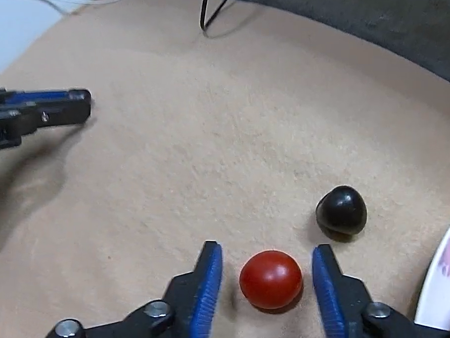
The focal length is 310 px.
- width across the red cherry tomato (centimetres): 2.5
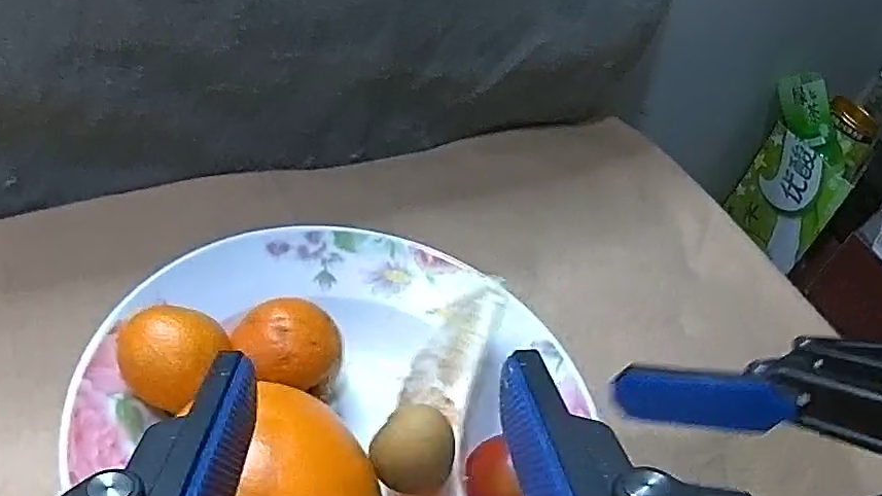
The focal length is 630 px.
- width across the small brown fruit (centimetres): 2.4
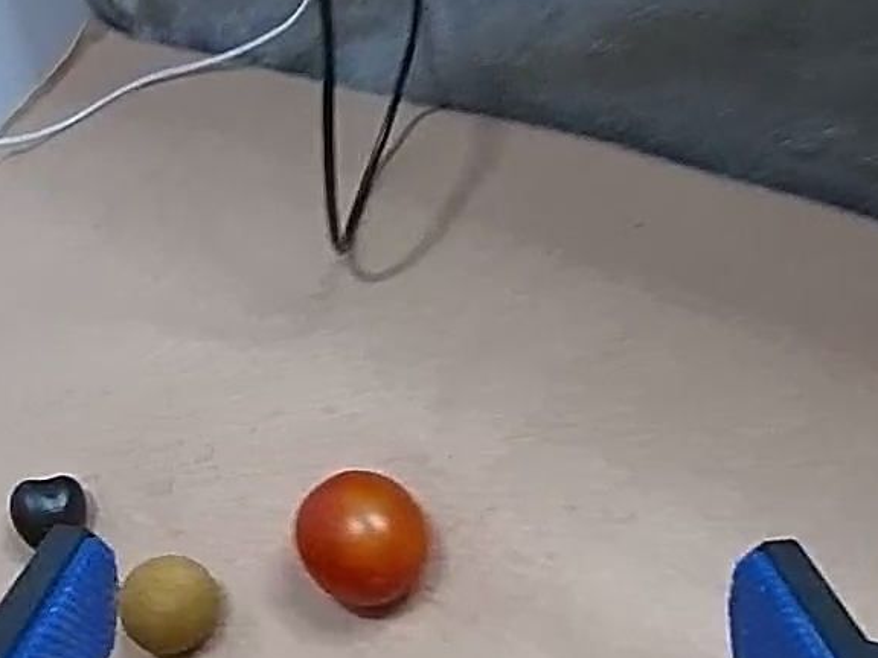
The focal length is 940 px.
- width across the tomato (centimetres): 3.4
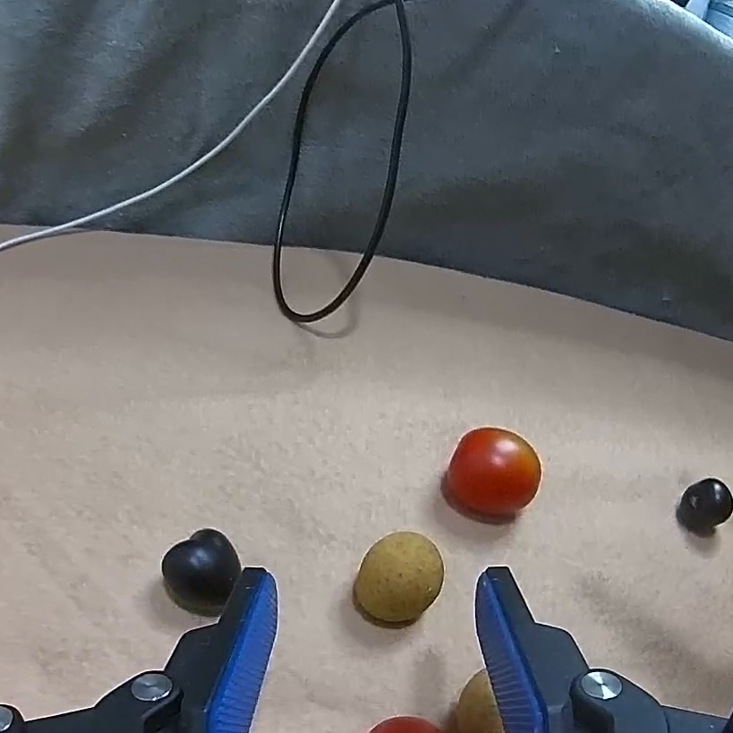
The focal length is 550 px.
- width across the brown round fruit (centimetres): 2.5
